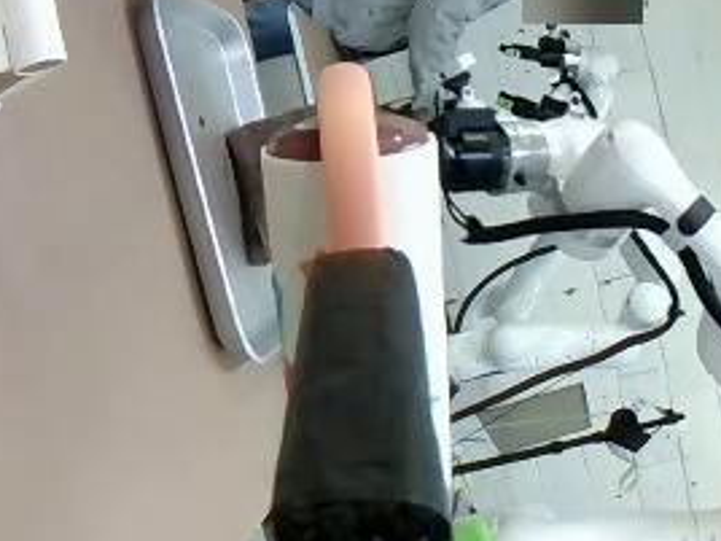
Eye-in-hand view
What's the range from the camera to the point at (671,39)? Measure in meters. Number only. 3.788
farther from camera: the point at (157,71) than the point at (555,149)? Nope.
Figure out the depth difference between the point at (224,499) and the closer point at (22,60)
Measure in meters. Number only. 0.345
